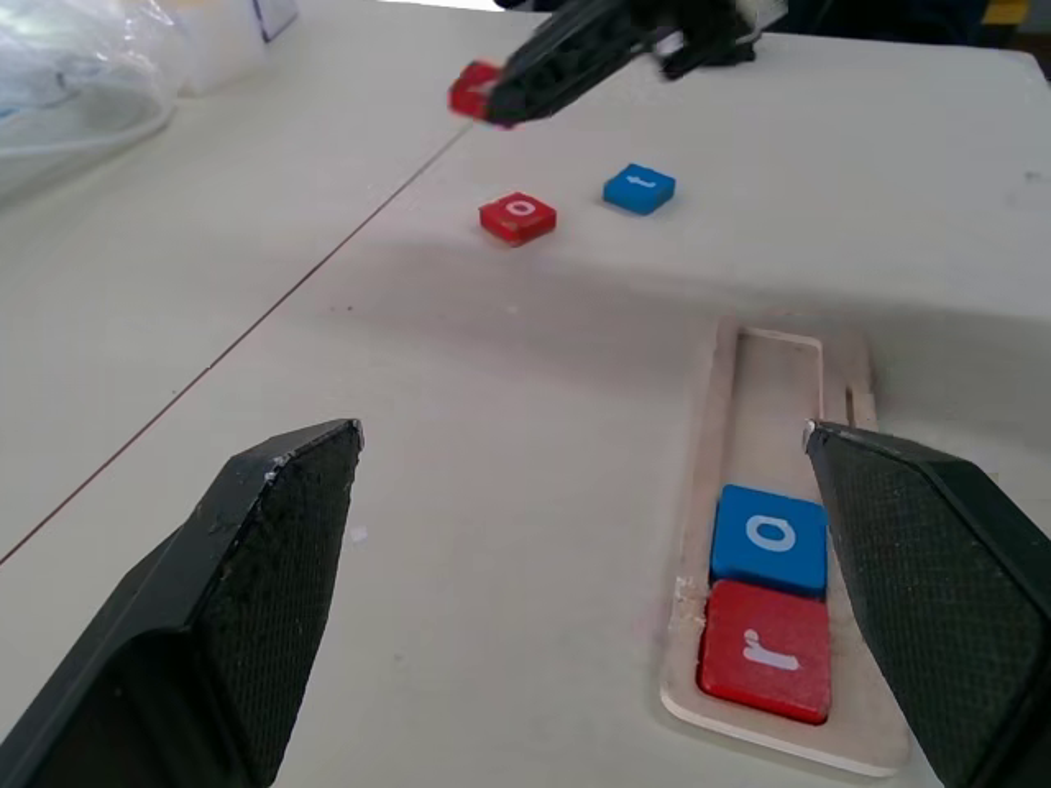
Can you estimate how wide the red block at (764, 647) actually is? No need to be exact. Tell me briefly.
Somewhere near 3 cm.
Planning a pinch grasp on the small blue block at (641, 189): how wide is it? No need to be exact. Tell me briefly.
3 cm
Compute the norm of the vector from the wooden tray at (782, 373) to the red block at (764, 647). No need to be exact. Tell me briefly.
Roughly 12 cm in a straight line.
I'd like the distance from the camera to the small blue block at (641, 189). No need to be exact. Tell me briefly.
Close to 35 cm.
